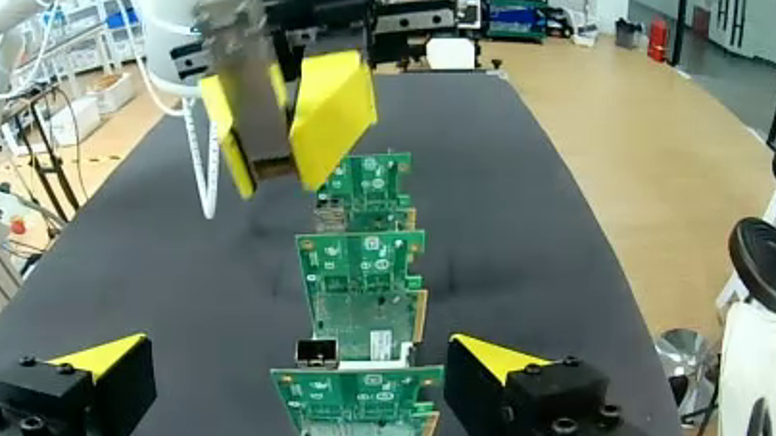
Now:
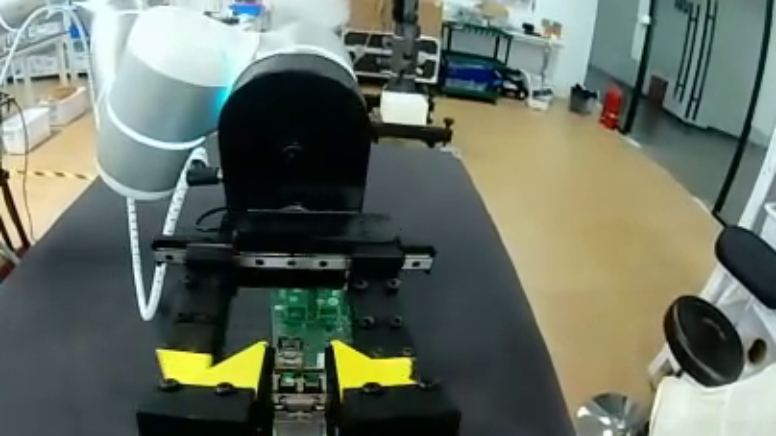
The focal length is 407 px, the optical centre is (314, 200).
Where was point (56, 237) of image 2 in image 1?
[110, 188]
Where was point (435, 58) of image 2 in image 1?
[475, 3]
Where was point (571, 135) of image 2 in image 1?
[620, 69]
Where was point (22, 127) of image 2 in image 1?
[71, 119]
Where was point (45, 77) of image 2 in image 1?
[88, 71]
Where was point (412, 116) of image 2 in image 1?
[459, 60]
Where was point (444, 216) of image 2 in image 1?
[498, 132]
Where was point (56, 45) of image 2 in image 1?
[95, 38]
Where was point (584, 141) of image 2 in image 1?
[634, 74]
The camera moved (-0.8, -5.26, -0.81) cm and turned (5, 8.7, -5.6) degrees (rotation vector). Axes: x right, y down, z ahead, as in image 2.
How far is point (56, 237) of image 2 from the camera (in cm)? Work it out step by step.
Match in image 1: (110, 188)
Lens distortion: too large to triangulate
Depth by eye ≈ 51.9 cm
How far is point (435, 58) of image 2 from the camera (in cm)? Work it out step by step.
Match in image 1: (475, 3)
Lens distortion: too large to triangulate
Depth by eye ≈ 323.0 cm
